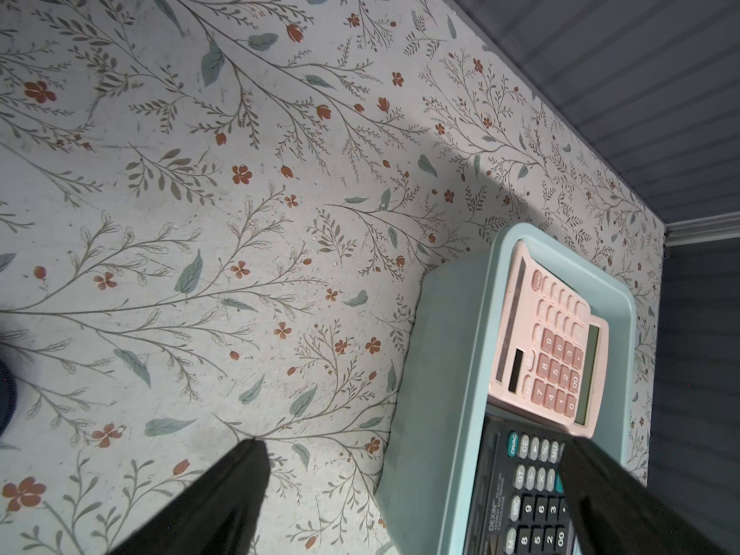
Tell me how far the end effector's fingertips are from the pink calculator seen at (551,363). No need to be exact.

Estimated at 23 cm.

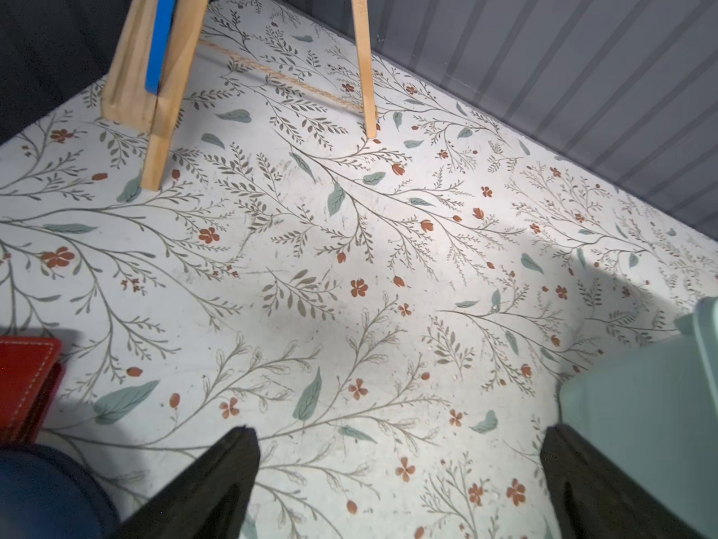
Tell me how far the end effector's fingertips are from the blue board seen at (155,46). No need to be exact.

Estimated at 23 cm.

